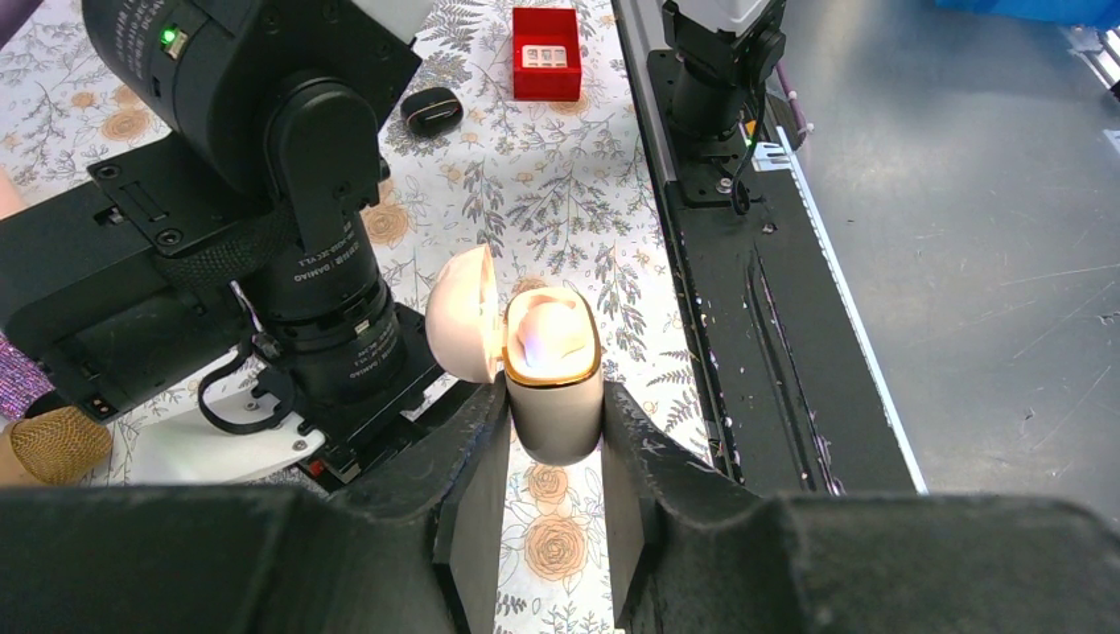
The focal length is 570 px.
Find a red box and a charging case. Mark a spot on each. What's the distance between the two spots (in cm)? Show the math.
Red box: at (546, 27), depth ≈ 57.4 cm
Charging case: at (472, 336), depth ≈ 11.8 cm
Difference across the image ≈ 30.3 cm
Depth difference = 57.4 − 11.8 = 45.6 cm
Total distance = √(difference across the image² + depth difference²) = √(30.3² + 45.6²) = 54.7 cm
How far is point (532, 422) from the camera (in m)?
0.11
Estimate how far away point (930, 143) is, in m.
0.55
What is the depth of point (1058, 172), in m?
0.54
